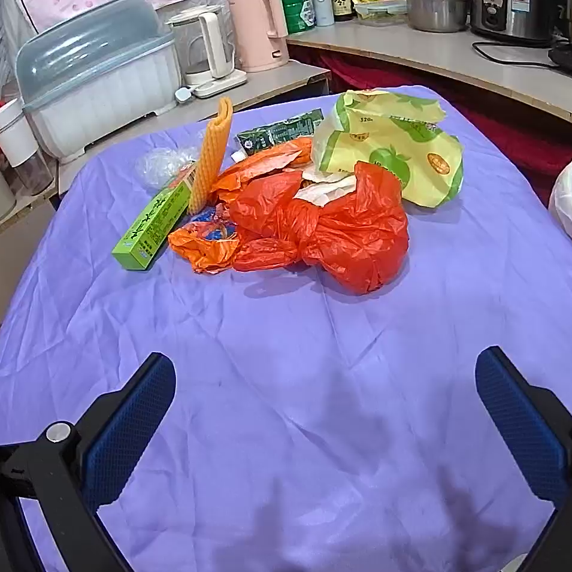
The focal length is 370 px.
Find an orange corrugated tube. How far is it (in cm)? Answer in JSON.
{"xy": [214, 149], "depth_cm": 35.0}
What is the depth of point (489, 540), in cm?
15.8
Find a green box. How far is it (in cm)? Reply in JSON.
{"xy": [151, 227], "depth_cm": 36.1}
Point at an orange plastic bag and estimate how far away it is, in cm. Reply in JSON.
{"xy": [339, 227], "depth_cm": 29.3}
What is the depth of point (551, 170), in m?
0.572
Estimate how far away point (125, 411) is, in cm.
7.7
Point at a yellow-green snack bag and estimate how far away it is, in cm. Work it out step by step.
Location: (393, 143)
Edges: (325, 116), (463, 165)
Apparent size = √((463 - 325)² + (165 - 116)²) = 146 px
Real size ≈ 14.5 cm
Distance = focal length · real size / apparent size = 370 · 14.5 / 146 = 36.7 cm
